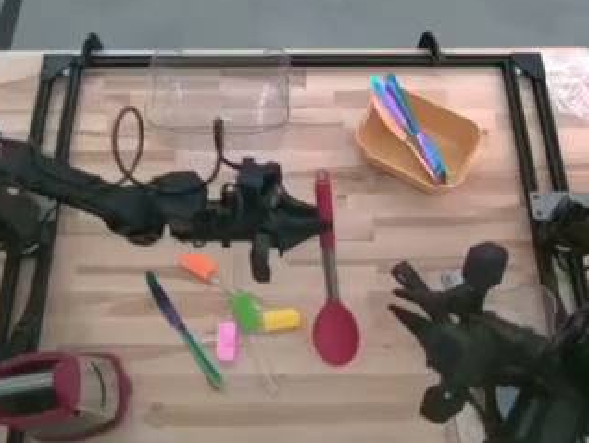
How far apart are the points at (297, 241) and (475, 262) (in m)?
0.253
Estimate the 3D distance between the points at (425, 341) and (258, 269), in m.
0.205
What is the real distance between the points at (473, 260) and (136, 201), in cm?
42.4
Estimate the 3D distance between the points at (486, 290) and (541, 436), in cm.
13.3
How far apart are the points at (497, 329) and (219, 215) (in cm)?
35.3
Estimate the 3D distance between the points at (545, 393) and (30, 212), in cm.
73.6
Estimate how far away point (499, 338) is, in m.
0.550
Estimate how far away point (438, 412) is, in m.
0.584
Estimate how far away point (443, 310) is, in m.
0.587
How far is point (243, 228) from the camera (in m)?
0.755
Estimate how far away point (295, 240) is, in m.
0.760
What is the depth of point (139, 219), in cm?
76.4
